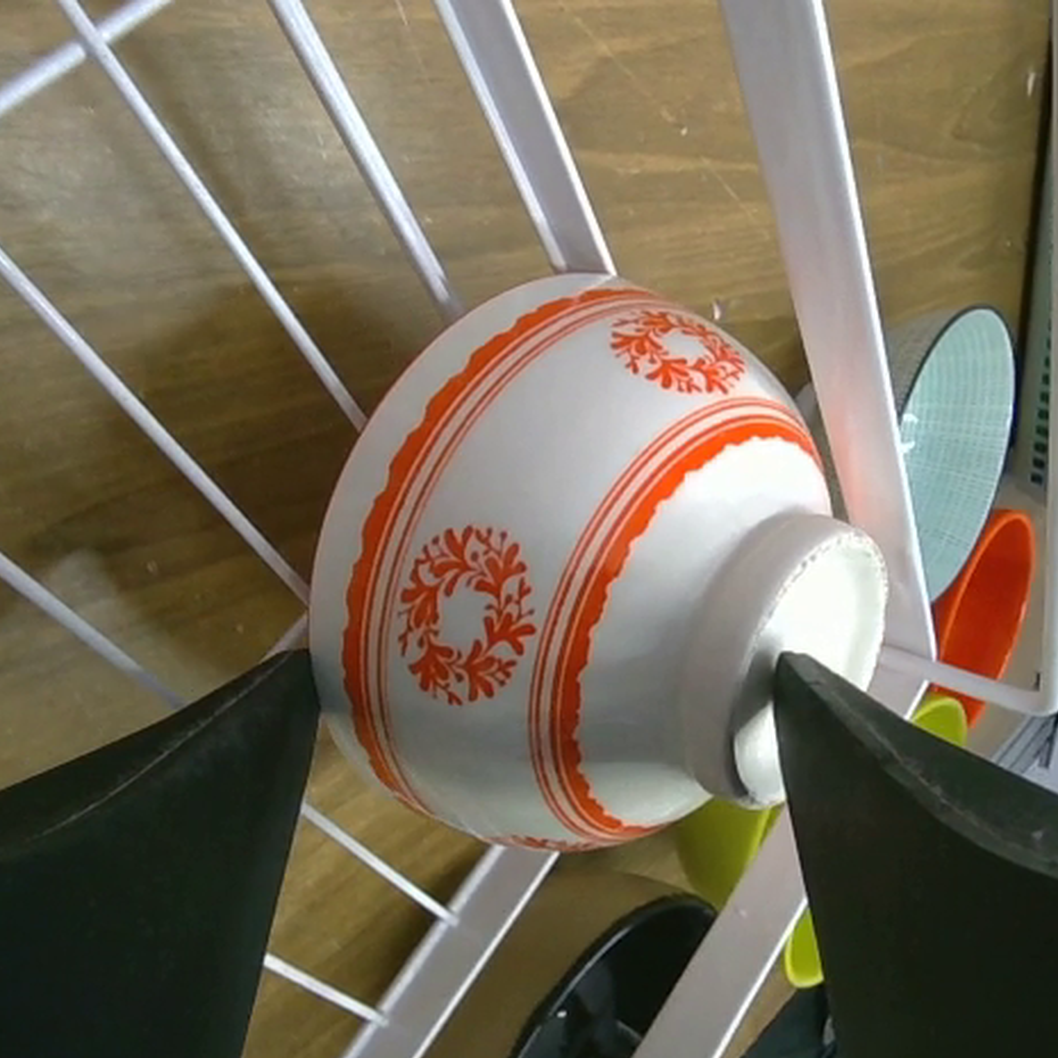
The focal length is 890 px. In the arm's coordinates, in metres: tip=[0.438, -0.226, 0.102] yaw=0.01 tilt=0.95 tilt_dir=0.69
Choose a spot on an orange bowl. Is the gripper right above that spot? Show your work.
Orange bowl: pixel (981, 608)
Going straight down, the gripper lands at: (543, 669)
Offset right in the image ~ 0.345 m
Offset up in the image ~ -0.106 m (measured parallel to the ground, though from here the point appears above the landing spot)
Image right, in the arm's axes = (cos(yaw), sin(yaw)) = (cos(0.01), sin(0.01)) = (1.000, 0.010)
Image up, in the arm's axes = (-sin(yaw), cos(yaw)) = (-0.010, 1.000)
Move = offset right * image right + offset up * image up = 0.345 * (1.000, 0.010) + (-0.106) * (-0.010, 1.000) = (0.346, -0.103) m
Goal = tip + move = (0.438, -0.226) + (0.346, -0.103) = (0.784, -0.329) m
Distance to move = sqrt(0.346**2 + (-0.103)**2) = 0.361 m
Lined up (within 0.02 m)? 0.361 >= 0.02, so no
